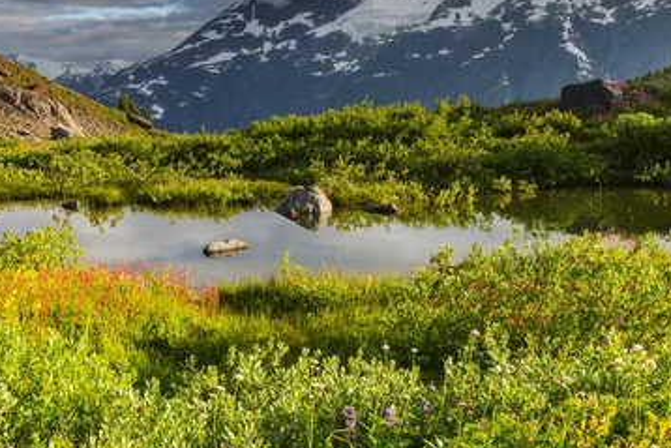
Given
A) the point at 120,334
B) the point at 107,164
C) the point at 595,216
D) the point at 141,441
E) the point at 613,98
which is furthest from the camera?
the point at 613,98

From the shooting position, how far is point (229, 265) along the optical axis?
18.2 metres

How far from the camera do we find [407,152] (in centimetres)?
3776

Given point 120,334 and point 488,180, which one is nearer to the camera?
point 120,334

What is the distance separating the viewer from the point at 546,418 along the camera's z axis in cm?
561

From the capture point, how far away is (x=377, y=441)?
17.8 ft

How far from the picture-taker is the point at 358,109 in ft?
143

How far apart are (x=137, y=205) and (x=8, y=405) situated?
946 inches

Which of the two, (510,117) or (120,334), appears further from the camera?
(510,117)

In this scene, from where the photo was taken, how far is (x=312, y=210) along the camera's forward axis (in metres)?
26.4

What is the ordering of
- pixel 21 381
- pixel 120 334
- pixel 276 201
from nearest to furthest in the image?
pixel 21 381, pixel 120 334, pixel 276 201

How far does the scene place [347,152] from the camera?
37737 mm

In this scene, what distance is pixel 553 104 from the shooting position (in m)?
48.5

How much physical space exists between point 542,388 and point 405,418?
1527 mm

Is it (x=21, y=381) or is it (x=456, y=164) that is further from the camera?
(x=456, y=164)

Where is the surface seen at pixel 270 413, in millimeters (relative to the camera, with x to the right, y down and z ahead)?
(-602, 1773, 6492)

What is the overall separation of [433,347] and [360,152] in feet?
92.2

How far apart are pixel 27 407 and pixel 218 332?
5301 mm

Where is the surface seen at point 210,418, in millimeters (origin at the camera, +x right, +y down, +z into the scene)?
(-1198, 1881, 6711)

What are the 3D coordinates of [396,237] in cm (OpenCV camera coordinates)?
(195, 43, 2222)

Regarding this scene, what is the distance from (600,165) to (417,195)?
1036cm

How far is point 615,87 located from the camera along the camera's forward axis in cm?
4836

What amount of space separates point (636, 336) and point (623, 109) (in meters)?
37.5
